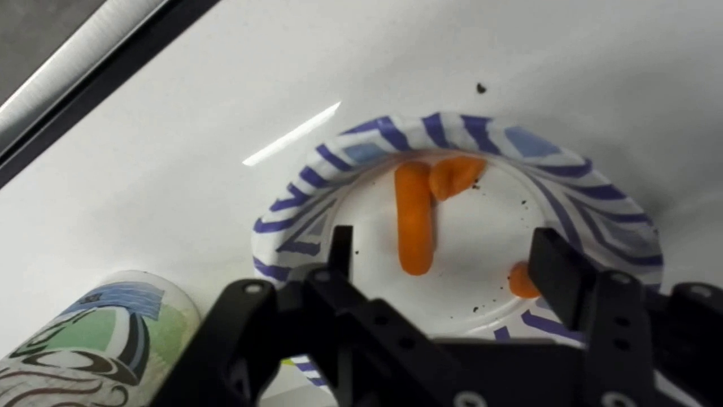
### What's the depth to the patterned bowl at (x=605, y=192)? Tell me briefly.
Depth: 5.1 in.

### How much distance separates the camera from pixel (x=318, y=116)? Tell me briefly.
I'd estimate 6.6 in.

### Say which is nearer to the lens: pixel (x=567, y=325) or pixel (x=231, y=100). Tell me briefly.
Pixel (x=567, y=325) is in front.

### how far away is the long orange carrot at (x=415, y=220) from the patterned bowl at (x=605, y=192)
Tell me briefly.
approx 2.7 in

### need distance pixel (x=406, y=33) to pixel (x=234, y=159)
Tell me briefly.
The distance is about 3.5 in.

